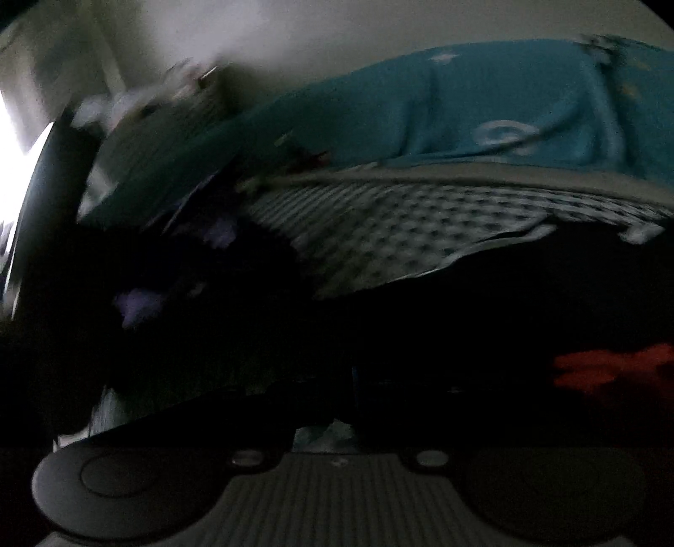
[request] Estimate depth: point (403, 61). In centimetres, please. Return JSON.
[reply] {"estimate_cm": 34.6}
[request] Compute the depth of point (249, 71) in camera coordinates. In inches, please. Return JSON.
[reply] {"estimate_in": 24.0}
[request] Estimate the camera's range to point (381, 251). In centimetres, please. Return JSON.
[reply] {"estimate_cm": 29.5}
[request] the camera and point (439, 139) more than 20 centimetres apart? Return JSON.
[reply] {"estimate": true}
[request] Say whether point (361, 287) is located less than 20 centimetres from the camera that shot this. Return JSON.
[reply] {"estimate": false}
